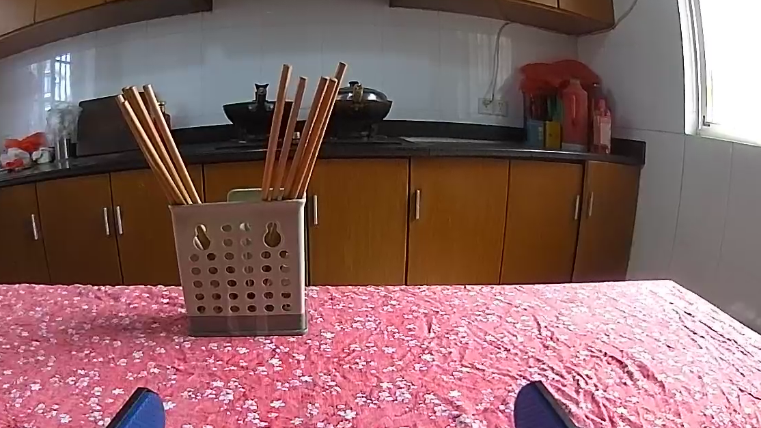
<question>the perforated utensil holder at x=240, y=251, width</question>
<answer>12.8 centimetres.</answer>
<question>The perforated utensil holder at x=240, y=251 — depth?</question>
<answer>39.8 centimetres.</answer>
